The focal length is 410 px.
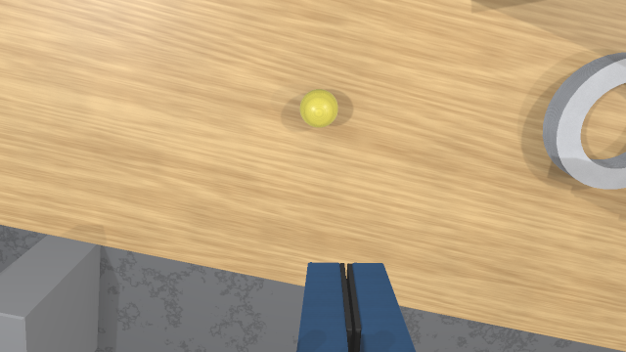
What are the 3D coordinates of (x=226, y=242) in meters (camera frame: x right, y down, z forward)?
(-0.089, 0.068, 0.419)

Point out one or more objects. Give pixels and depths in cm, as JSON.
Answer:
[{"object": "ball", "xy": [319, 108], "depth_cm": 33.2}]

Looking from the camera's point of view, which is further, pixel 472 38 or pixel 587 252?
pixel 587 252

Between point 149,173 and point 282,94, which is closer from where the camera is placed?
point 282,94

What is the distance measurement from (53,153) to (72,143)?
0.02 m

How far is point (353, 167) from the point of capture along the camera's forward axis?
0.39 metres

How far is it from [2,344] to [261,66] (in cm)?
97.3

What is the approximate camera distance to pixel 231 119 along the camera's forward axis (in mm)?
371

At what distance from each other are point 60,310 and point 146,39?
0.96 m

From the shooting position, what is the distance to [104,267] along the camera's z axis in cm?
121.8

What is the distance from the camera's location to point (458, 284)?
431 millimetres

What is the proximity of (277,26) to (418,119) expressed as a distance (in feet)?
0.48

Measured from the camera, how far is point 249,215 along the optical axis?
407mm

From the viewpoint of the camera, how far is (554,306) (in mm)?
439

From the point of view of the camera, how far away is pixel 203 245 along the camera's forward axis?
0.42 meters

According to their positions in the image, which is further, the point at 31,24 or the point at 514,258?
the point at 514,258

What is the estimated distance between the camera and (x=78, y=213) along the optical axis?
1.349ft

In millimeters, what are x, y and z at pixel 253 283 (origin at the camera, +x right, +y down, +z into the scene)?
(-178, 323, 1225)
